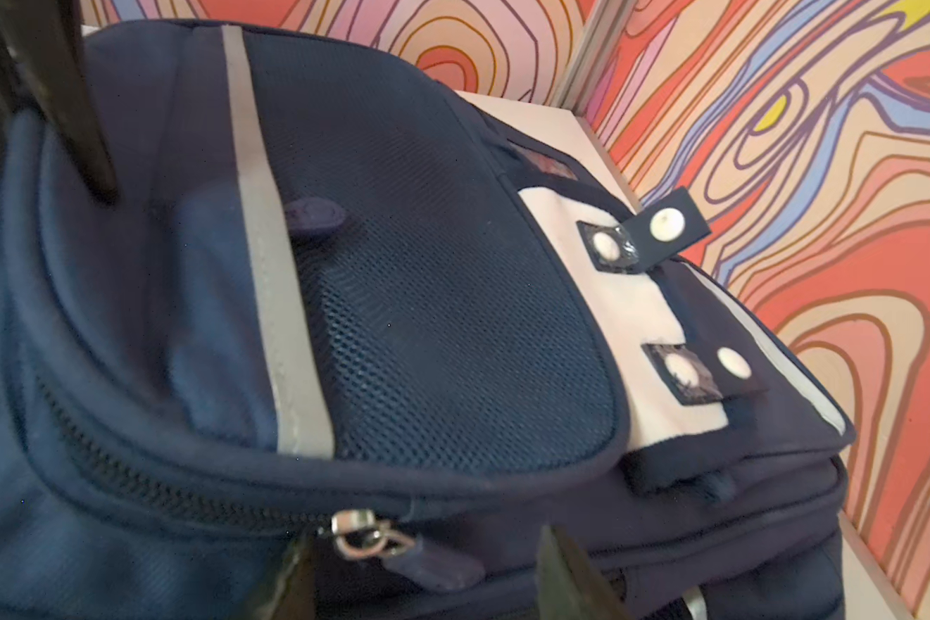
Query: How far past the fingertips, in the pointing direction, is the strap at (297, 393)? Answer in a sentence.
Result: Depth-wise, along the approach, the strap at (297, 393) lies in front of the fingers by 0.3 inches.
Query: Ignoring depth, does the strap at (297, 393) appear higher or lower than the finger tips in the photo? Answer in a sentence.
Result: The strap at (297, 393) is higher in the photo.
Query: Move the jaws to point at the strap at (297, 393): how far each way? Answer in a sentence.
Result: To point right at the strap at (297, 393), I need to shift 0.9 inches to the left and 1.2 inches up.
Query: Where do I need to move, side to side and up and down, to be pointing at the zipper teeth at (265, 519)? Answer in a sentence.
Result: Lining the jaws up with the zipper teeth at (265, 519) requires a translation of 1.1 inches to the left and 0.6 inches up.
